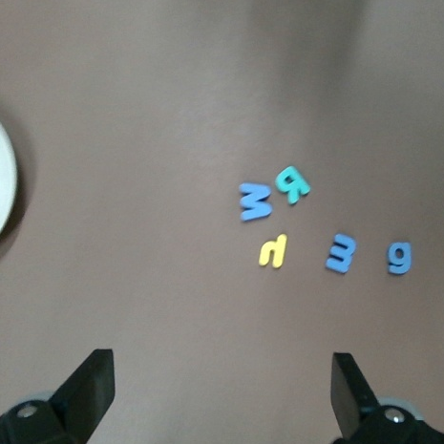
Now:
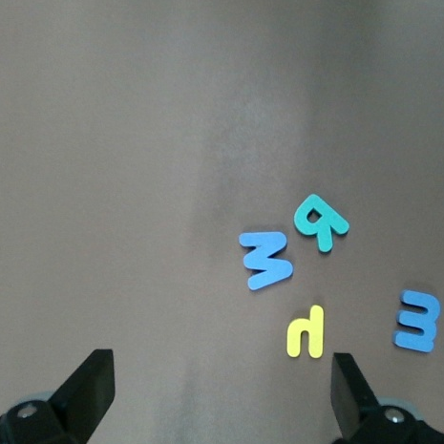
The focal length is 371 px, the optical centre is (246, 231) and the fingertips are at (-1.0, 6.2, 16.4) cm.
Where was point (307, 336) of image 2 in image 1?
[274, 253]
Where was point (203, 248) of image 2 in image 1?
[215, 190]
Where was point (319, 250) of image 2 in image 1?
[288, 202]
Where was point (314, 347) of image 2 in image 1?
[277, 260]
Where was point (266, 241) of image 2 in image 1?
[256, 190]
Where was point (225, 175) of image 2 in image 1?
[236, 145]
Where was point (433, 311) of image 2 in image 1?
[351, 249]
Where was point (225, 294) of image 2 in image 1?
[225, 221]
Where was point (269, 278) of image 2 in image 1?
[255, 214]
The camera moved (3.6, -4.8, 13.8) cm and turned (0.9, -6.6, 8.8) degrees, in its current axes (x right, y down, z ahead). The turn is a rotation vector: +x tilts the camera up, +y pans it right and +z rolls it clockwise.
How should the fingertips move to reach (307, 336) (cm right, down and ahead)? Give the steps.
Same point in image 1: (274, 253)
Lens distortion: small
Corrected for the turn = (274, 253) rotated by (-0.9, 6.6, -8.8) degrees = (321, 251)
Disparity in y = 251 - 336 = -85 px
Pixels from centre = 251 - 231 = 20 px
Depth = (focal length × move down - pixels from centre × move ahead) / disparity = (371 × (-4.8) - 20 × 13.8) / (-85) = (-1780.8 - 276) / (-85) = -2056.8 / (-85) = 24.2 cm
Right of the camera = (x - centre x) × depth / focal length = (307 - 246) × 24.2 / 371 = 4.0 cm
Down from the camera = (y - centre y) × depth / focal length = (336 - 231) × 24.2 / 371 = 6.8 cm
From the fingertips = (right, down, depth) - fingertips = (4.0, 6.8, 24.2) - (-1.0, 6.2, 16.4) = (5.0, 0.6, 7.8) cm
Between the fingers? no
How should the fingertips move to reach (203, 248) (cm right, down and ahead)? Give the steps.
Same point in image 1: (215, 190)
Lens distortion: small
Corrected for the turn = (215, 190) rotated by (-0.9, 6.6, -8.8) degrees = (252, 198)
Disparity in y = 198 - 248 = -50 px
Pixels from centre = 198 - 231 = -33 px
Depth = (focal length × move down - pixels from centre × move ahead) / disparity = (371 × (-4.8) - (-33) × 13.8) / (-50) = (-1780.8 - (-455.4)) / (-50) = -1325.4 / (-50) = 26.5 cm
Right of the camera = (x - centre x) × depth / focal length = (203 - 246) × 26.5 / 371 = -3.1 cm
Down from the camera = (y - centre y) × depth / focal length = (248 - 231) × 26.5 / 371 = 1.2 cm
From the fingertips = (right, down, depth) - fingertips = (-3.1, 1.2, 26.5) - (-1.0, 6.2, 16.4) = (-2.1, -5.0, 10.1) cm
Between the fingers? no
